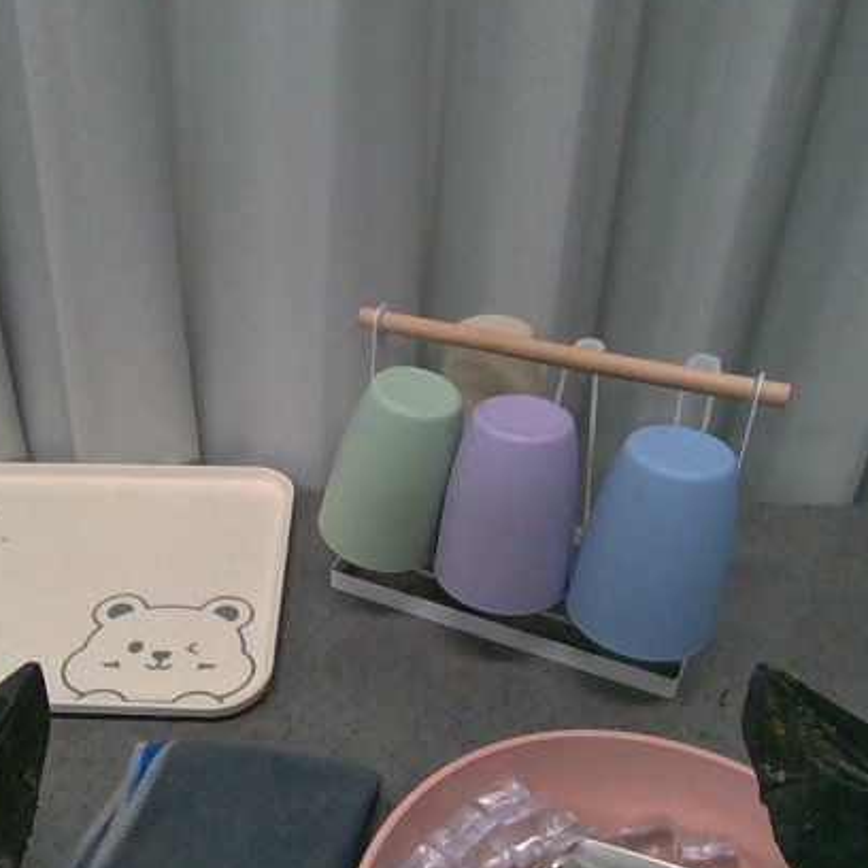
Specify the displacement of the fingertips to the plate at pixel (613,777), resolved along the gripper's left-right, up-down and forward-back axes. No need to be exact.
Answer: 11 cm right; 20 cm down; 16 cm forward.
